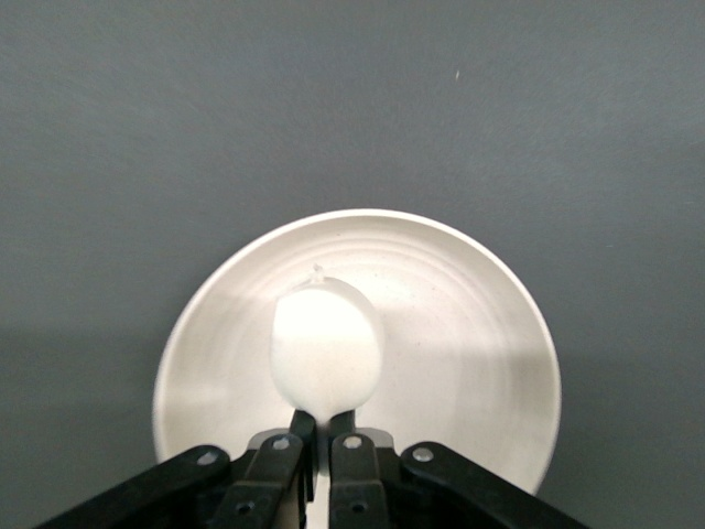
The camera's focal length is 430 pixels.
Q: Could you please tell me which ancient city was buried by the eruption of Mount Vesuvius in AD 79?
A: Pompeii was buried by the eruption of Mount Vesuvius in AD 79.
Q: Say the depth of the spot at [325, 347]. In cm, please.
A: 14.2cm.
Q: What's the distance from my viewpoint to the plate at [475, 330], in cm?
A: 22.6cm.
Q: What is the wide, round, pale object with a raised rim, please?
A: A plate or shallow bowl
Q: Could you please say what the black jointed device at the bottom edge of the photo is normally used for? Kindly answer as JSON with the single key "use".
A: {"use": "grasping and moving objects"}
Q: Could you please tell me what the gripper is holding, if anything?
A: A white, spoon-like object
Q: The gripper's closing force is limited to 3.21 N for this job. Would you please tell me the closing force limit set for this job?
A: 3.21 N
